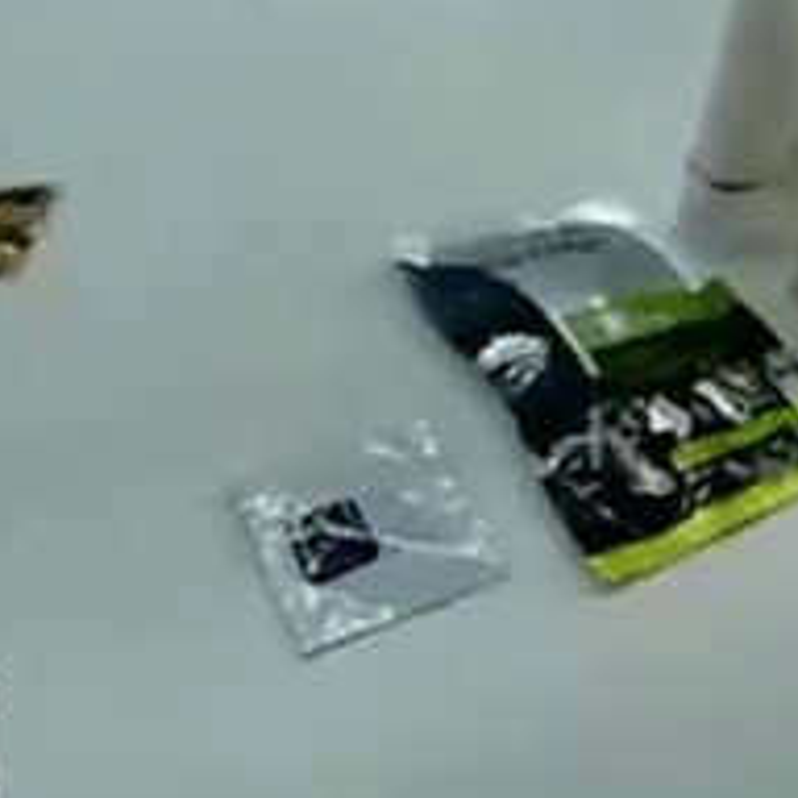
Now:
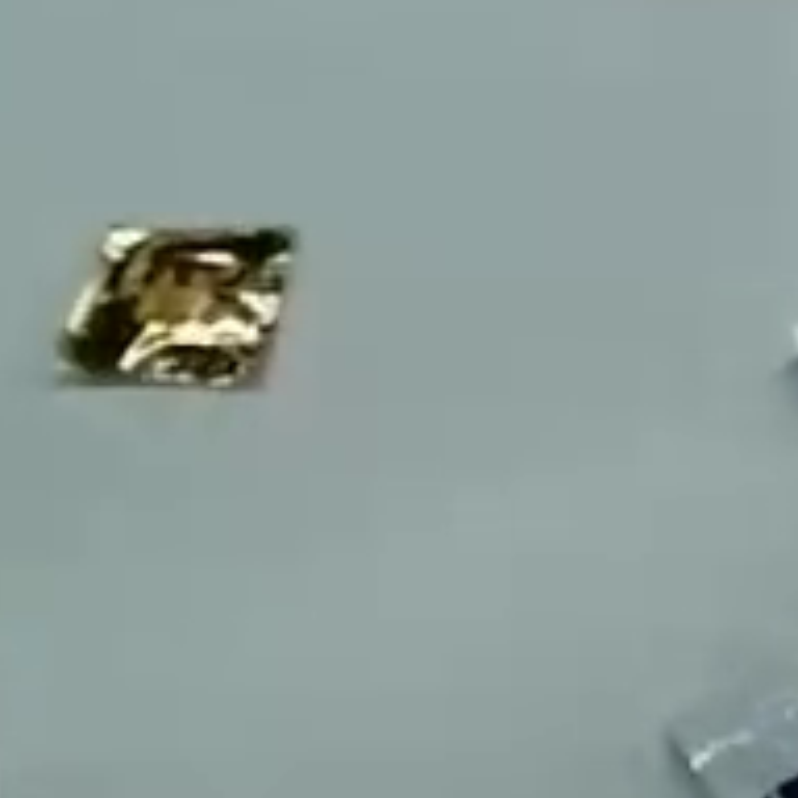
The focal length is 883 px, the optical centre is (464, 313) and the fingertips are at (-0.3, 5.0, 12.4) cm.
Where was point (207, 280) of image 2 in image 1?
out of view
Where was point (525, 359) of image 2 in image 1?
[198, 262]
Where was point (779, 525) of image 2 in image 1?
[353, 367]
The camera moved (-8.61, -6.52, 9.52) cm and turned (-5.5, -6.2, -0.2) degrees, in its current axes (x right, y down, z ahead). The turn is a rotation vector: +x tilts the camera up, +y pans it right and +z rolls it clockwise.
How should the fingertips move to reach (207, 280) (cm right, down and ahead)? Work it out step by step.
In image 1: out of view, so can't triangulate
Estimated depth ≈ 25.9 cm
Right of the camera ≈ -7.8 cm
Down from the camera ≈ -1.0 cm
From the fingertips = (right, down, depth) - fingertips = (-7.8, -1.0, 25.9) - (-0.3, 5.0, 12.4) = (-7.5, -6.0, 13.5) cm
Between the fingers? no
